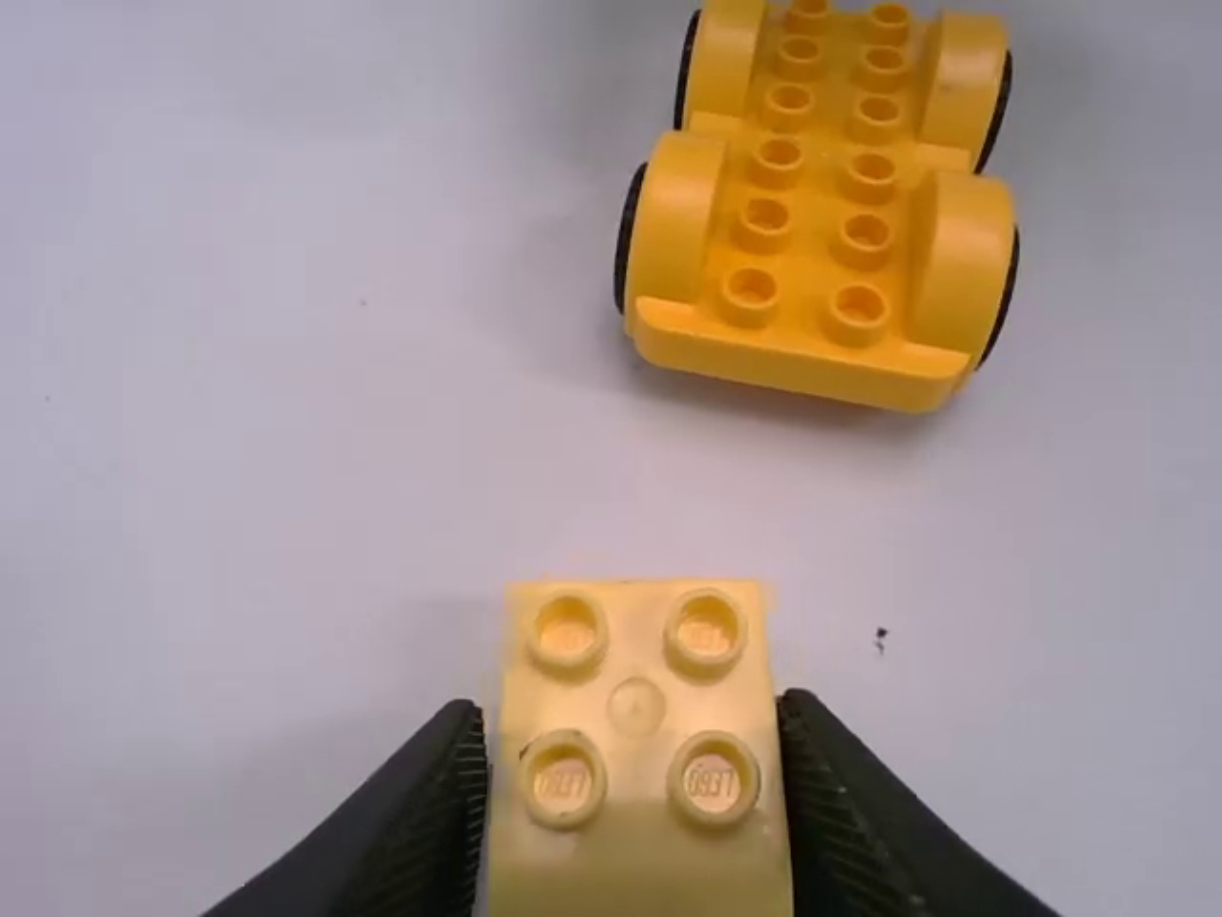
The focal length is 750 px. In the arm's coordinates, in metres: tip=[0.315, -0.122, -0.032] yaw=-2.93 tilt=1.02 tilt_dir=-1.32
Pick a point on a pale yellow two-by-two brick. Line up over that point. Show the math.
Pale yellow two-by-two brick: pixel (636, 746)
Going straight down, the gripper lands at: (631, 736)
Error right in the image ≈ 0.001 m
Error up in the image ≈ -0.003 m
Image right, in the arm's axes = (cos(yaw), sin(yaw)) = (cos(-2.93), sin(-2.93)) = (-0.978, -0.210)
Image up, in the arm's axes = (-sin(yaw), cos(yaw)) = (0.210, -0.978)
Move = error right × image right + error up × image up = 0.001 × (-0.978, -0.210) + (-0.003) × (0.210, -0.978) = (-0.002, 0.003) m
Goal = tip + move = (0.315, -0.122) + (-0.002, 0.003) = (0.313, -0.119) m
Length of the move = √((-0.002)² + 0.003²) = 0.004 m
Lined up before moving (within 0.02 m)? 0.004 < 0.02, so yes
